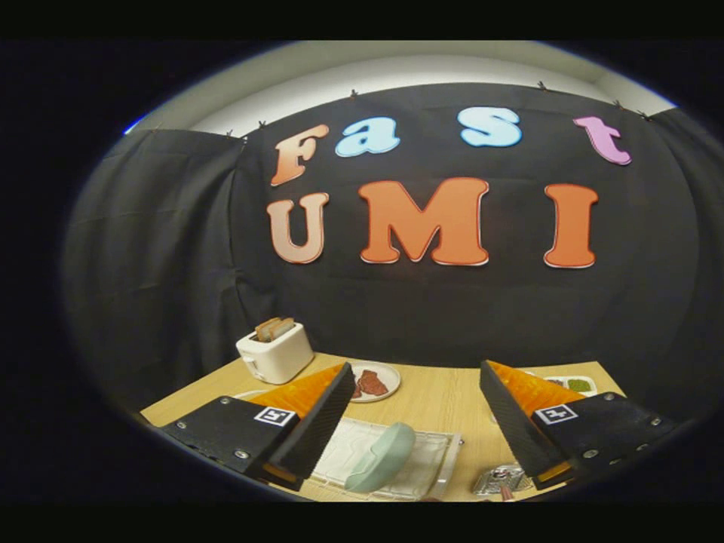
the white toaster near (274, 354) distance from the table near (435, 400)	43 cm
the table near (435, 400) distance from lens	52 cm
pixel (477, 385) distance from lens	55 cm
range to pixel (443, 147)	62 cm
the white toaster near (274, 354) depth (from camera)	58 cm
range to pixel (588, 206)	46 cm
